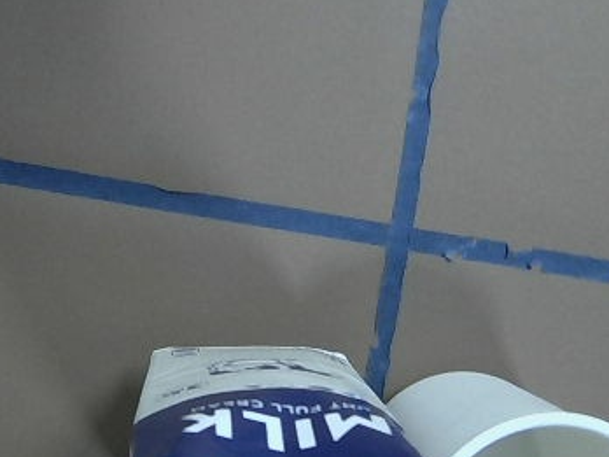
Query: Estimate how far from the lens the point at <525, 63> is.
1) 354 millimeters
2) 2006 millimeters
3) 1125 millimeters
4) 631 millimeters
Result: 1
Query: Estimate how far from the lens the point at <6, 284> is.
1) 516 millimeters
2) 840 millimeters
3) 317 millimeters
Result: 3
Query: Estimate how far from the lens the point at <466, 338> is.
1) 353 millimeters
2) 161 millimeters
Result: 1
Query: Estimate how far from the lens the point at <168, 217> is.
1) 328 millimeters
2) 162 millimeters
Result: 1
